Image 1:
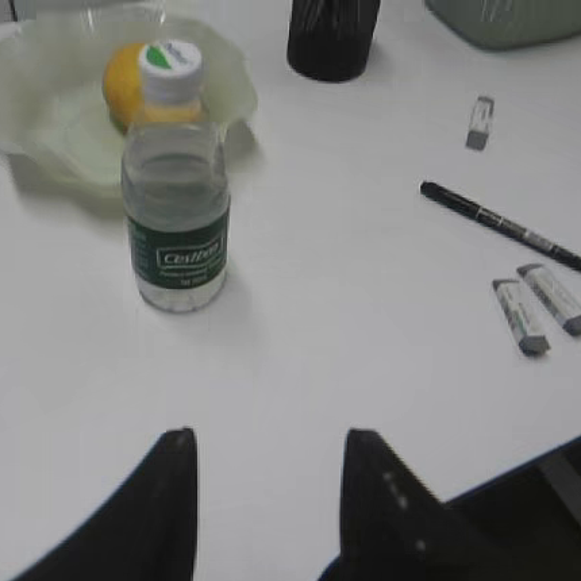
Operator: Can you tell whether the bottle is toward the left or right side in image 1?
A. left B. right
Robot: A
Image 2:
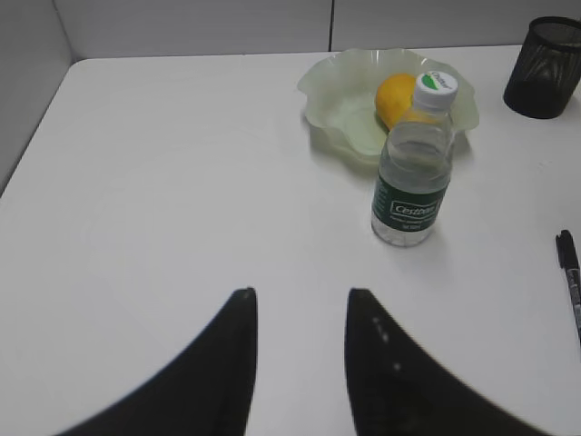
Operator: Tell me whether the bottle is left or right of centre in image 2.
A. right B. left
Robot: A
